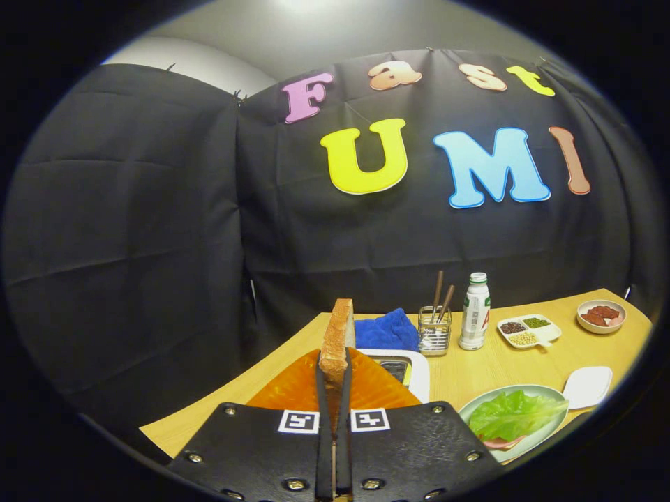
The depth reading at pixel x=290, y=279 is 87 cm.
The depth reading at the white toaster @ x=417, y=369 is 20 cm.
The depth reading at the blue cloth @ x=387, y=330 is 48 cm.
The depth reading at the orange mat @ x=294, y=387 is 9 cm.
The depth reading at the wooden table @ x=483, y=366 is 34 cm.
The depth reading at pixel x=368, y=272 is 74 cm.
